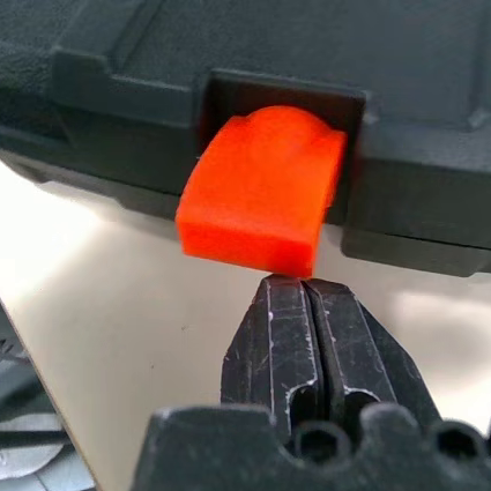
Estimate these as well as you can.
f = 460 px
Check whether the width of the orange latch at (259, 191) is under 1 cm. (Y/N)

N

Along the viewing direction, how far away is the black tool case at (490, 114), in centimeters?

8.4 cm

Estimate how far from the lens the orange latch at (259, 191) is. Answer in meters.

0.084 m

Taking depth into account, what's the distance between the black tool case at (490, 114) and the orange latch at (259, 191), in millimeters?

44 mm

